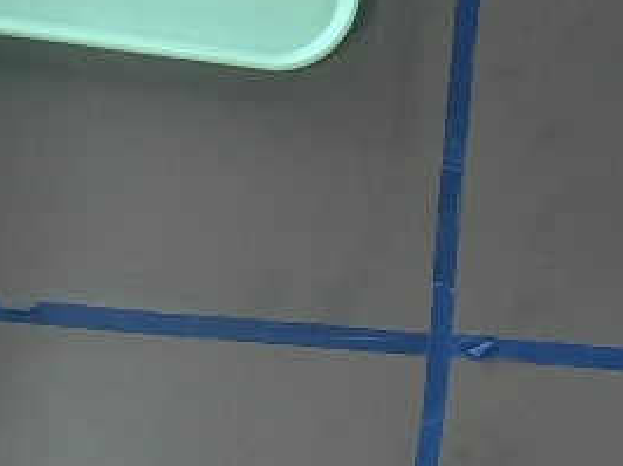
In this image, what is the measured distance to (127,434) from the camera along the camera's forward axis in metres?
0.47

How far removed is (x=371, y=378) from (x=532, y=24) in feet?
0.54

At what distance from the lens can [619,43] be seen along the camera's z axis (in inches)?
18.49

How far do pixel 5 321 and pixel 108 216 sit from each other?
0.205 feet

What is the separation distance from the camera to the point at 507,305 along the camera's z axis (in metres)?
0.47

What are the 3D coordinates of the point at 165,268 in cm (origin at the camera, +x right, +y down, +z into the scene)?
(-6.2, 1.5, 46.8)

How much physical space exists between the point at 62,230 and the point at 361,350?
0.447 ft

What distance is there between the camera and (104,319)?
467 millimetres

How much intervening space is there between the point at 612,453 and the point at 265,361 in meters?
0.16

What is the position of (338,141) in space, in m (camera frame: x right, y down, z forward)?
(0.012, -0.038, 0.469)

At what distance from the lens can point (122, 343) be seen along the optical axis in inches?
18.38

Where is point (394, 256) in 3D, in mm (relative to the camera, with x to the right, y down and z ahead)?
(36, 10, 468)

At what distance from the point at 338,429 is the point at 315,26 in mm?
171

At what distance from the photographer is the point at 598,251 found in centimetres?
46.8

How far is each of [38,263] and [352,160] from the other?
14.0 centimetres

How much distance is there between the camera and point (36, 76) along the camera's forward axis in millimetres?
470

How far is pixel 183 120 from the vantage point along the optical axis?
469 millimetres

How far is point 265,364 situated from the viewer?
1.531 ft
